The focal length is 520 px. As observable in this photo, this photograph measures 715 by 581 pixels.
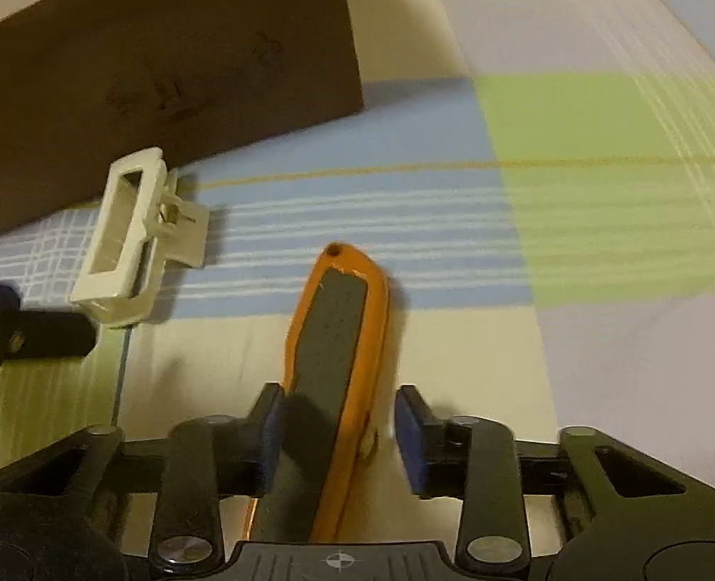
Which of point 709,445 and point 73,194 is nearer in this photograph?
point 709,445

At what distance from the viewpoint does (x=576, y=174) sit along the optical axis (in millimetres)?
231

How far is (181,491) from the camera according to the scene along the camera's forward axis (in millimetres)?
71

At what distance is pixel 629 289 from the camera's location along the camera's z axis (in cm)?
19.7

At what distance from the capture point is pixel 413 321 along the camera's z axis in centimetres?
20.4

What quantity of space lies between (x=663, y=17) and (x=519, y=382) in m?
0.298

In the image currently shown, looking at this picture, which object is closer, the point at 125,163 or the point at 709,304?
the point at 709,304

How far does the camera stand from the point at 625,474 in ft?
0.257

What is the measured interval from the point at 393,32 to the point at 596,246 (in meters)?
0.193

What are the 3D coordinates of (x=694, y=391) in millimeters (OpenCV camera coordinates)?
(129, 40, 170)

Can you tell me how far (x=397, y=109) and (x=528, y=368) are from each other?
0.155m

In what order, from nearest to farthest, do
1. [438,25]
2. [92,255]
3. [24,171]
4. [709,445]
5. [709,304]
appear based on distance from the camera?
[709,445] → [709,304] → [92,255] → [24,171] → [438,25]

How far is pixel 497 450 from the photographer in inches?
3.42

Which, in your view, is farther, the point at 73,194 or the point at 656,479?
the point at 73,194

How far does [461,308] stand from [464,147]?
8.9 cm

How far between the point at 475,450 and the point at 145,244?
16.7 cm

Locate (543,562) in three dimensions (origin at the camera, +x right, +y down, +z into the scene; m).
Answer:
(0.024, 0.035, 0.059)

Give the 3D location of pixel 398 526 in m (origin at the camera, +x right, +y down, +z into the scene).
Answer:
(0.014, 0.079, 0.164)

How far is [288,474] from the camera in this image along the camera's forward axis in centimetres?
13.6

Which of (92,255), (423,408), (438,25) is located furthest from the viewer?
(438,25)

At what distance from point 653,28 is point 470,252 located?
23.5 cm

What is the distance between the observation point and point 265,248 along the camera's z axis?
0.232 m

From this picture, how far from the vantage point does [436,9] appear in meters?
0.318
